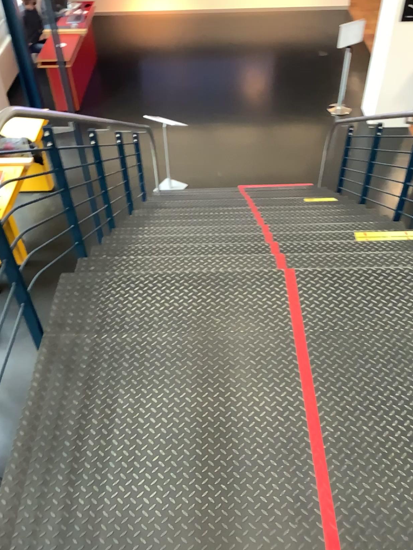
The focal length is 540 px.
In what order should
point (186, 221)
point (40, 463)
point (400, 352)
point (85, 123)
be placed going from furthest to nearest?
point (186, 221) > point (85, 123) > point (400, 352) > point (40, 463)

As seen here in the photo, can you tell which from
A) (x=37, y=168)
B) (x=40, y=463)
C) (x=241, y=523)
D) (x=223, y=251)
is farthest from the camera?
(x=223, y=251)

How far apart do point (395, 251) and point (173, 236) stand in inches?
58.5

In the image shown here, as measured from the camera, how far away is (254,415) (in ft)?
6.94

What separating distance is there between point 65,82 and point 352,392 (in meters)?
2.49

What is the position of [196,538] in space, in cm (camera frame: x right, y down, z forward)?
(-3, 86, 180)

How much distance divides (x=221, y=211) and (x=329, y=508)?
3062mm

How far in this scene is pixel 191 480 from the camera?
1932 millimetres

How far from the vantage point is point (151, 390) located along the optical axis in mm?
2211

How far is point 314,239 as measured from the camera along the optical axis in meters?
3.50

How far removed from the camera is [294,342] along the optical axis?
2110 mm

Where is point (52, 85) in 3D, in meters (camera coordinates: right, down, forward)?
(-0.92, -1.14, 3.17)

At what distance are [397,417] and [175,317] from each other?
103 cm

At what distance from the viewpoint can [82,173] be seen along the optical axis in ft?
10.3

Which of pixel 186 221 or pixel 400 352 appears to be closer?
pixel 400 352

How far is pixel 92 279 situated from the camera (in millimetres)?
2807

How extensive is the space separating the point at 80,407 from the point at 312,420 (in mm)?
906

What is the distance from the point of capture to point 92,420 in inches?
83.1

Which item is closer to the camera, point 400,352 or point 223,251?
point 400,352

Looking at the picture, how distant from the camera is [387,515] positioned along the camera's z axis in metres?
1.84

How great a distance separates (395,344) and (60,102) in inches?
94.0

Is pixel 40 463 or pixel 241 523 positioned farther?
pixel 40 463

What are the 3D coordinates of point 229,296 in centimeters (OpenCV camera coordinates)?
(11, 11, 258)
